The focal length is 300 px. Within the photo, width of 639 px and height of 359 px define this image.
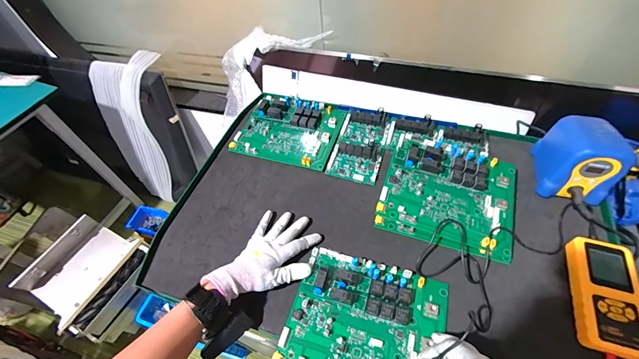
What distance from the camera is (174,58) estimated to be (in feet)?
4.635

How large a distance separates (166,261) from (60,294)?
0.851 meters

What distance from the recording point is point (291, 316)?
412 mm

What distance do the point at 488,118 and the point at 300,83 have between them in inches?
23.08

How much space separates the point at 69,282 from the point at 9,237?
124.3 centimetres

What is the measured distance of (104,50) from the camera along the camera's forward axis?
1.485 meters

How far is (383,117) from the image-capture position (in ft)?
2.023

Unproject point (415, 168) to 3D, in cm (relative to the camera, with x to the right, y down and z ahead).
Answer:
(16.3, -1.8, 51.2)

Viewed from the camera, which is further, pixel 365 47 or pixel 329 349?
pixel 365 47

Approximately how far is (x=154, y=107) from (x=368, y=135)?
100.4 centimetres

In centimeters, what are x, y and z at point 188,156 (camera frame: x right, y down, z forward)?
(-62.2, -11.1, 142.7)

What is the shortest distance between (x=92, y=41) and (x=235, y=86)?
0.888 m

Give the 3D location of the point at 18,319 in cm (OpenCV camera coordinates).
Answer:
(-130.7, 60.7, 130.8)

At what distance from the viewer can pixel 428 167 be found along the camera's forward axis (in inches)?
20.08

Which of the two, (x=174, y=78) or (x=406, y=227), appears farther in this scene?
(x=174, y=78)

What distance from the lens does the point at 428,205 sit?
18.89 inches

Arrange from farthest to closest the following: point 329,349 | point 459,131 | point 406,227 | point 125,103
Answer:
point 125,103 > point 459,131 > point 406,227 > point 329,349

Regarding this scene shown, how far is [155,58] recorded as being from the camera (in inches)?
48.61

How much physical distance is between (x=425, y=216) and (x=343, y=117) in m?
0.283

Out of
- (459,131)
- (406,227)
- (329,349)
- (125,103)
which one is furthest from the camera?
(125,103)

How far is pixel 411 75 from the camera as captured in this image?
2.895 feet

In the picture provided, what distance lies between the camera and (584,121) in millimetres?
471

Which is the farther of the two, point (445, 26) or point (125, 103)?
point (125, 103)
